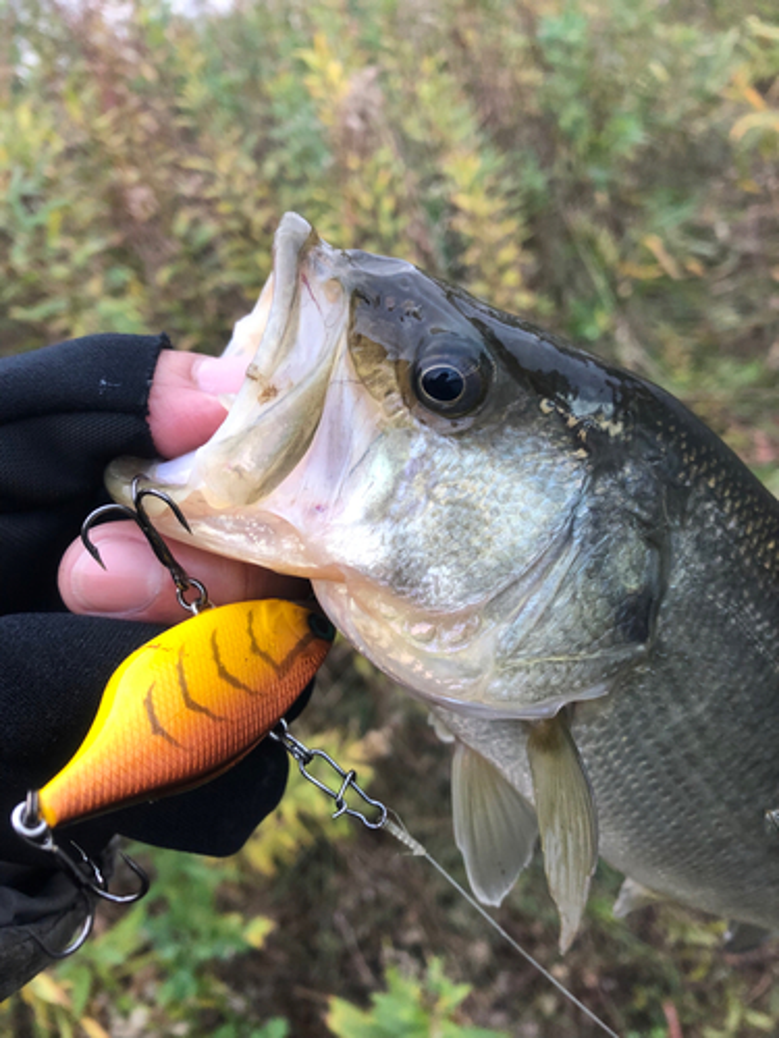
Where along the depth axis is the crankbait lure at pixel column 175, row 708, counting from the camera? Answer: Estimated at 13.7 centimeters.
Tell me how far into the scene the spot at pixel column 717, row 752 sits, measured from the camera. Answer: It's 17.6 centimeters away.
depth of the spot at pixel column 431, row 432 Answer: The spot at pixel column 431, row 432 sits about 14.8 centimeters away.
